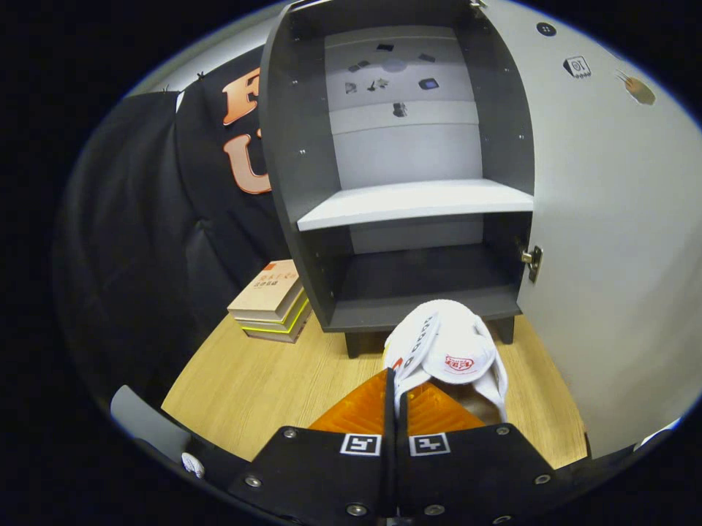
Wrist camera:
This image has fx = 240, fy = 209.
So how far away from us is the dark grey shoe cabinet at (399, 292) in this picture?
41.0 cm.
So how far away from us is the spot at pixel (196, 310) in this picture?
85.7 cm.
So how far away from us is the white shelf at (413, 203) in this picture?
29.5 cm.
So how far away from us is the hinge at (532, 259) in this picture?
24.9 cm.
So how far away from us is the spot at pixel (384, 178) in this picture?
52.7 cm.
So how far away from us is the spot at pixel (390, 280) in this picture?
45.5 cm.
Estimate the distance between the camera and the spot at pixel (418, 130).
44.9 cm.
